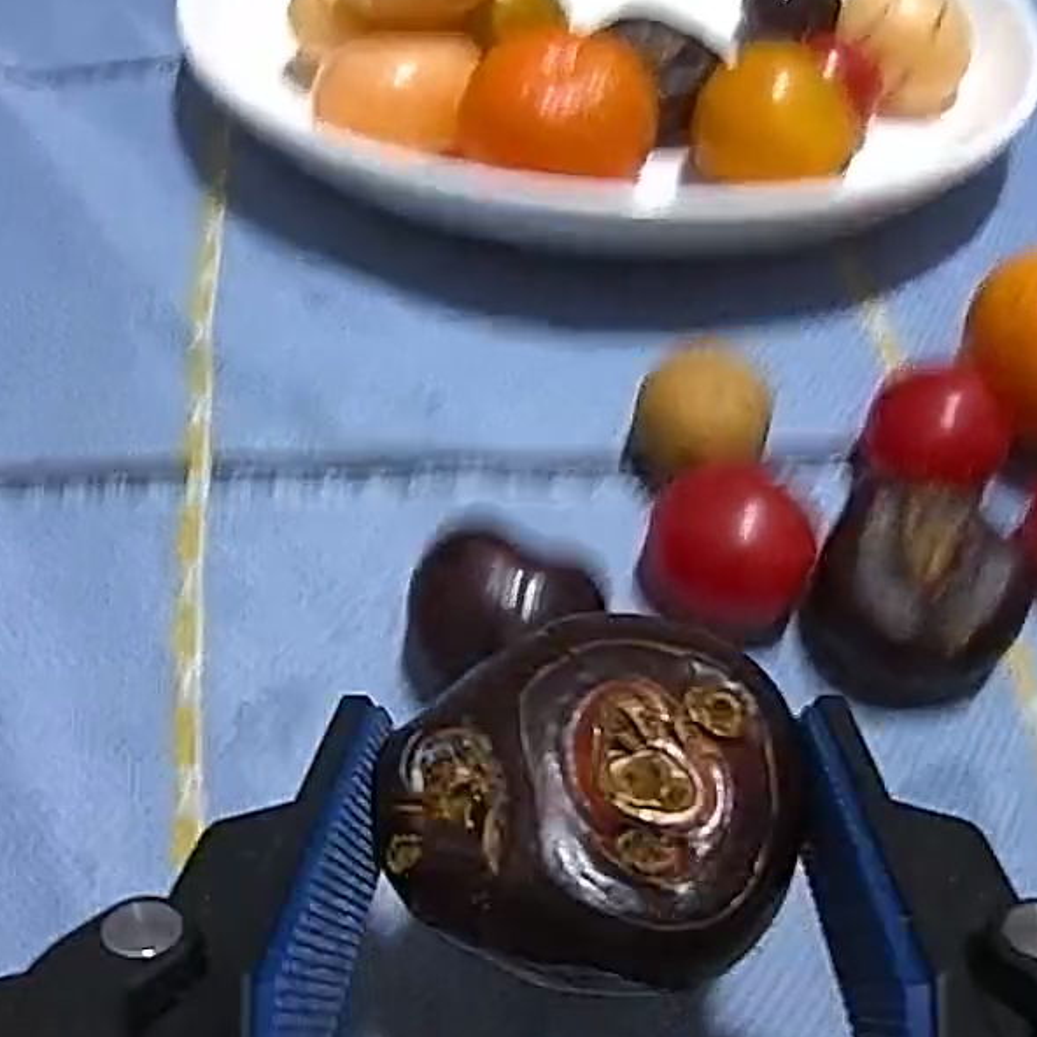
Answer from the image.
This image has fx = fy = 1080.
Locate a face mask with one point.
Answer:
I can't see the face mask here.
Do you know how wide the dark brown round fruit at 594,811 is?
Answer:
1.8 inches
